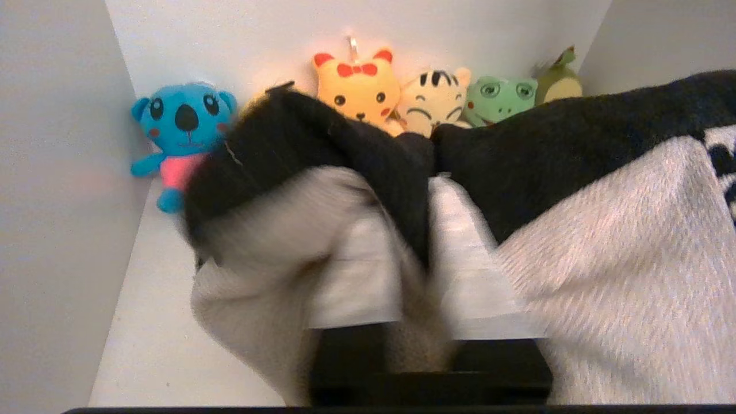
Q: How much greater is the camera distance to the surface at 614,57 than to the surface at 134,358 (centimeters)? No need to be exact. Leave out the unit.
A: 38
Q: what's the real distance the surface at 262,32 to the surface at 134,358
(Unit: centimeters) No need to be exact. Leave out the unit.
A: 47
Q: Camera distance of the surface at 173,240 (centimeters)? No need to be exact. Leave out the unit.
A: 52
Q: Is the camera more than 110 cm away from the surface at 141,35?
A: No.
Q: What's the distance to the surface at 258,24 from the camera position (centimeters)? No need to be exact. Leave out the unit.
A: 56
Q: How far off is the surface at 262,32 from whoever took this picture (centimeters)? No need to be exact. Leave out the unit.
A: 57
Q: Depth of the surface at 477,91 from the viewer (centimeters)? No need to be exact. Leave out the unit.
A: 74
